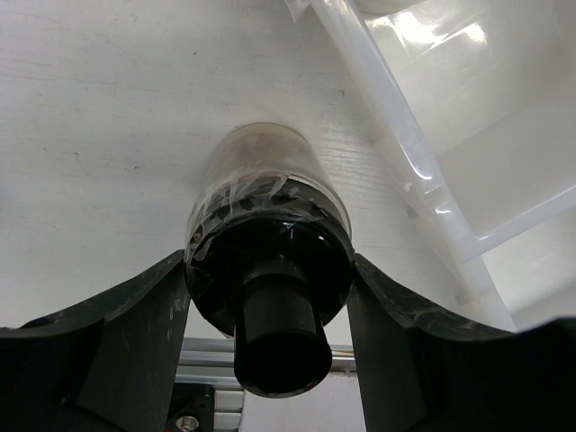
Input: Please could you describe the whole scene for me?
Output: Two black gripper fingers reach in from the bottom of the view, on either side of a container with a glossy black top and a clear or pale body. It is over a scuffed, whitish surface, with part of a translucent plastic bin on the right. A metal rail and some dark hardware are visible along the bottom.
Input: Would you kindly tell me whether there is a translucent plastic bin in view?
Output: Yes, there is.
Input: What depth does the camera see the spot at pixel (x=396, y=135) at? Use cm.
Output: Approximately 12.4 centimeters
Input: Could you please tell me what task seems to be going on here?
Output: The gripper seems to be grasping or handling a container with a black top.
